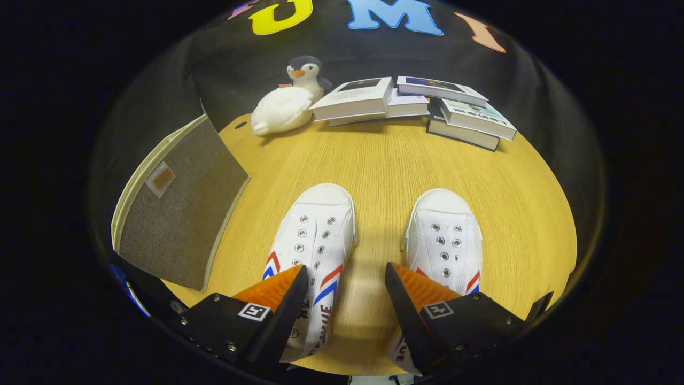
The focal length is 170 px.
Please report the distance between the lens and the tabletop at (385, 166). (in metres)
Around 0.285 m.

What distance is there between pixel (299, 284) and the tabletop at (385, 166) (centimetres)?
They're about 24.0 cm apart.

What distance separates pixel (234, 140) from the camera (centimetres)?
Around 48.1 cm.

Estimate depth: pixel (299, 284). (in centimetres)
Its depth is about 11.6 cm.

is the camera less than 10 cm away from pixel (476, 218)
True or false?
False.

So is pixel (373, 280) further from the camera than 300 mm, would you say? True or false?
False.

